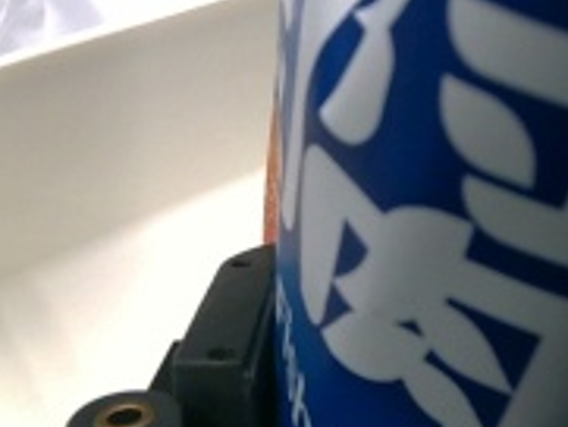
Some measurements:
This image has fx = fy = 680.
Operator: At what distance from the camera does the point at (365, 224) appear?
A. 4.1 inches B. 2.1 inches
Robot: B
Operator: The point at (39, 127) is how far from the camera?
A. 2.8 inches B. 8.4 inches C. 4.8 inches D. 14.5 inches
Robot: B
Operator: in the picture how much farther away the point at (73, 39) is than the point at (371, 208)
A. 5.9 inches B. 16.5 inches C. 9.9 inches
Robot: A
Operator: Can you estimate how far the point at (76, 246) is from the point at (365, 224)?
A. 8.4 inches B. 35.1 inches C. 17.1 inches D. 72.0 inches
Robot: A
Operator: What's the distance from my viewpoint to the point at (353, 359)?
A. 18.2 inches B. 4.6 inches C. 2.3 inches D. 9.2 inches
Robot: C
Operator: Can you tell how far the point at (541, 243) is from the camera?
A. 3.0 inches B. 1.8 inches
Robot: B
